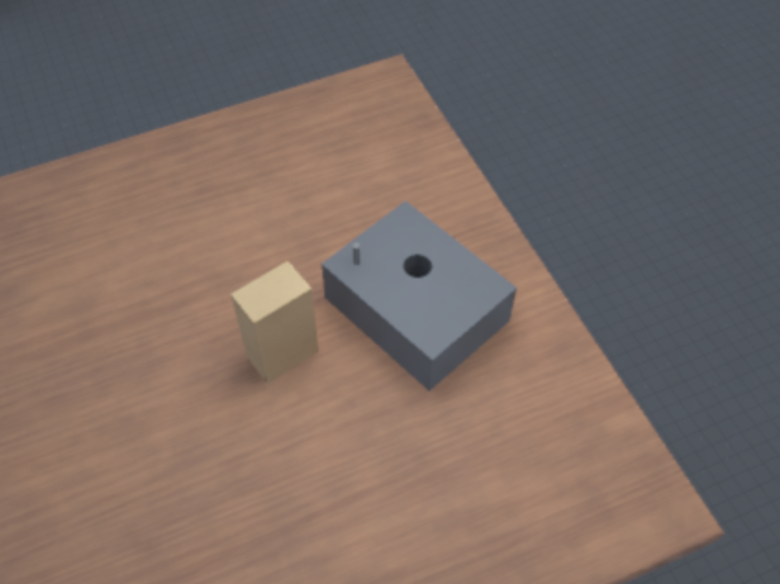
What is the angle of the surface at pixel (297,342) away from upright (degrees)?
0
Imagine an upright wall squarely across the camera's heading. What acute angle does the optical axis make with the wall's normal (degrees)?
55
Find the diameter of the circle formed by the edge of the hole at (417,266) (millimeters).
33
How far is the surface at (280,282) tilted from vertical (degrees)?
90
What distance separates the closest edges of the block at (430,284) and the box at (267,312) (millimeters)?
50
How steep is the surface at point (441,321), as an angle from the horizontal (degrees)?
0
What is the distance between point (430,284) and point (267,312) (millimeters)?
197
